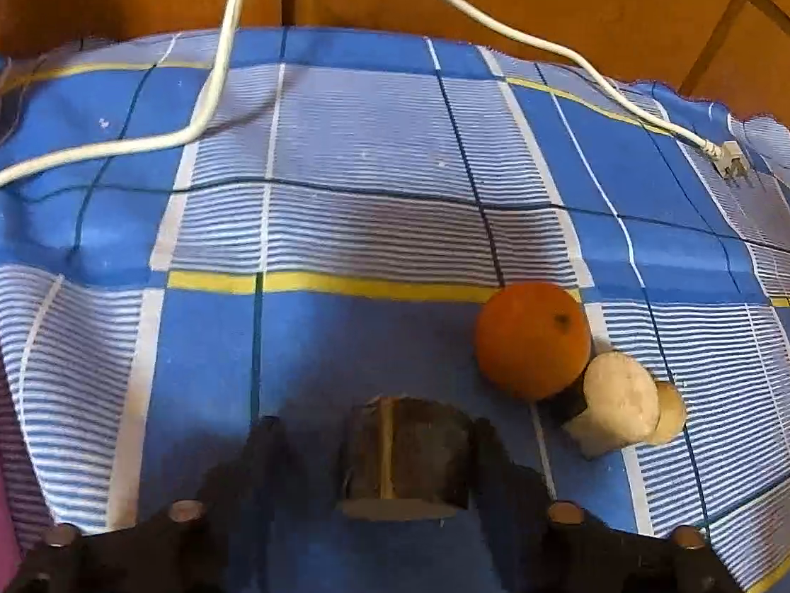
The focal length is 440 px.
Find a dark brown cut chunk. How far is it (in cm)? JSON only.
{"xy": [405, 464], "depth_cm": 9.3}
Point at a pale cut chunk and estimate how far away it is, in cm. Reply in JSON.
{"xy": [618, 404], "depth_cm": 12.2}
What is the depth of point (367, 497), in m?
0.091
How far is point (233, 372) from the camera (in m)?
0.128
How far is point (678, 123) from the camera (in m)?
0.276
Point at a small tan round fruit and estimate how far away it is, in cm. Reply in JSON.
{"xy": [667, 421], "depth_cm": 12.6}
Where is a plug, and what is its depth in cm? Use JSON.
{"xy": [731, 166], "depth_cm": 24.8}
